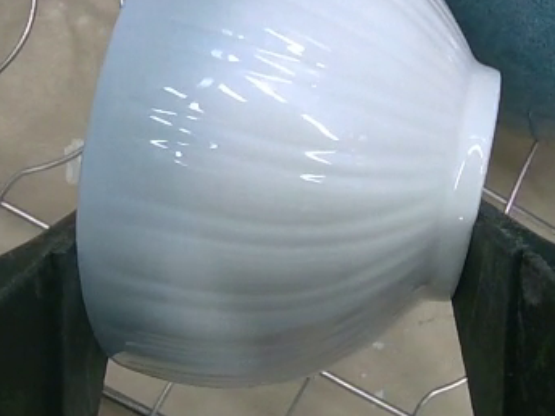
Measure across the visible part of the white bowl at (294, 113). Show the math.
Physical span ≈ 6.8 cm
Edge pixels: (94, 107), (479, 191)
Span in the image = √((479 - 94)² + (191 - 107)²) = 394 px
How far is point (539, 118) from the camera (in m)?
0.200
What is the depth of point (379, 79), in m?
0.106
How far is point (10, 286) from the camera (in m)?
0.093
